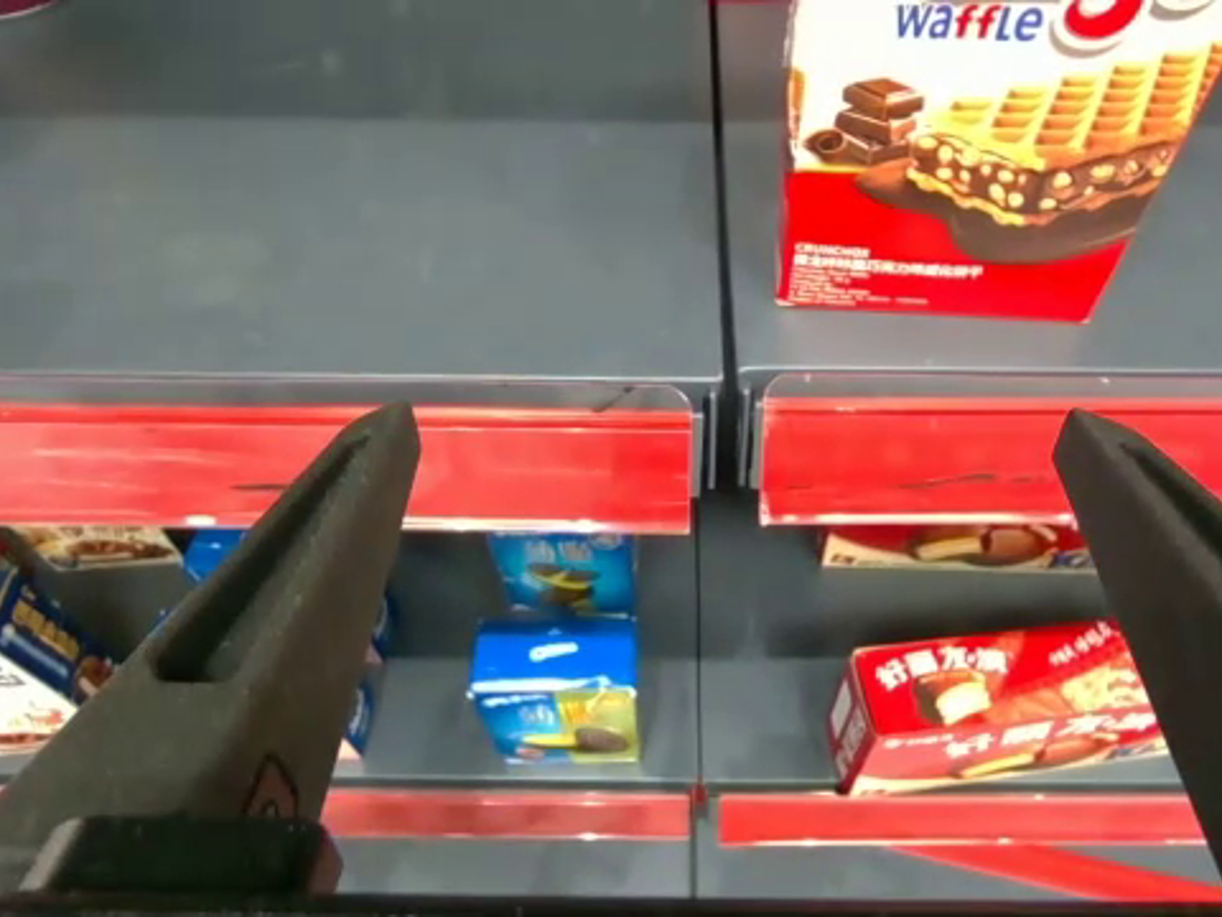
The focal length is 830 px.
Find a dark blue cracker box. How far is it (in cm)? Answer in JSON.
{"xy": [553, 666], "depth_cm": 48.9}
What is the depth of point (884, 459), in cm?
24.5
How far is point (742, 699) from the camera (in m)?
0.605
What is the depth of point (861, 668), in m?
0.509
